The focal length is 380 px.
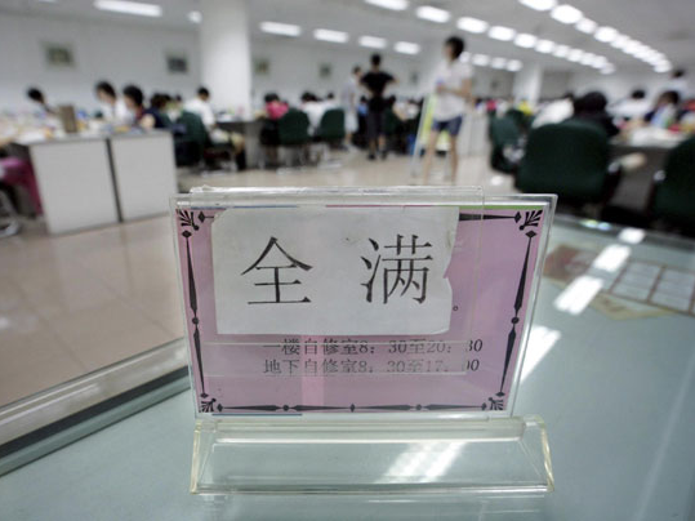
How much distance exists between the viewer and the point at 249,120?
17.3 feet

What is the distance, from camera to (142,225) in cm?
305

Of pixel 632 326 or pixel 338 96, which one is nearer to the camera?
pixel 632 326

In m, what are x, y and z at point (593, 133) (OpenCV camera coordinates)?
(1.40, -0.72, 2.25)

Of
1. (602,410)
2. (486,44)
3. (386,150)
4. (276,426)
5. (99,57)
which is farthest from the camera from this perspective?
(486,44)

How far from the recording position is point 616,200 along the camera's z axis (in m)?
3.69

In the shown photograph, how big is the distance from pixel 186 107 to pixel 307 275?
6.18 meters

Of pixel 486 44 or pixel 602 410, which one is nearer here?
pixel 602 410

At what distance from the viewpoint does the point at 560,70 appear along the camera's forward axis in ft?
76.1

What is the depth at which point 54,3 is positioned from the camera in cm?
811

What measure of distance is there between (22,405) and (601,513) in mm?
903

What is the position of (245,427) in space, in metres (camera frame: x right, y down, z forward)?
(-0.13, 0.22, 0.50)

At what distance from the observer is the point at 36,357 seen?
50.7 inches

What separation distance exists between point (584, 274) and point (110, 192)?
3244 millimetres

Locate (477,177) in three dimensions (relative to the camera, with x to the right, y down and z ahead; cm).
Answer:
(174, -111, 522)

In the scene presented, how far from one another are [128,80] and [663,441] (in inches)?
536

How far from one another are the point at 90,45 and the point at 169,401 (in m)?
13.0

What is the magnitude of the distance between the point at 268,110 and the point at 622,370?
17.7 ft

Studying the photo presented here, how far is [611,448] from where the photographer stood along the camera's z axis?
1.91ft

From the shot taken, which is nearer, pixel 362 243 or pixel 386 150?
pixel 362 243

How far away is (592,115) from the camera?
2.95 meters

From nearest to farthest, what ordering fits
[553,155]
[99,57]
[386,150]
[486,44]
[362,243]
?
[362,243] < [553,155] < [386,150] < [99,57] < [486,44]

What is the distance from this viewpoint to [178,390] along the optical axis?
2.29 feet
